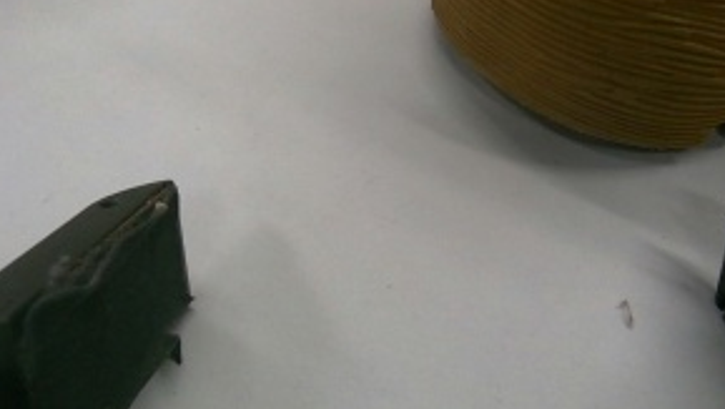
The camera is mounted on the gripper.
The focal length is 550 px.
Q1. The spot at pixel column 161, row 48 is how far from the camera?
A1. ~14.0cm

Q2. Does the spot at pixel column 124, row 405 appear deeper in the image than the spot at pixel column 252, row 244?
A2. no

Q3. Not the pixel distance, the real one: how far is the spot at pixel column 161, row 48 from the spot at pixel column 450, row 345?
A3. ~10.3cm

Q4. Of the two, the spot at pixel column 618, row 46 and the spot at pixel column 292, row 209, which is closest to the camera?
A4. the spot at pixel column 618, row 46

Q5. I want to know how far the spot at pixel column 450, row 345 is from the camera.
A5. ~9.2cm

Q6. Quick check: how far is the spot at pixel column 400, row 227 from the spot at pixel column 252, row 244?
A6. ~2.8cm

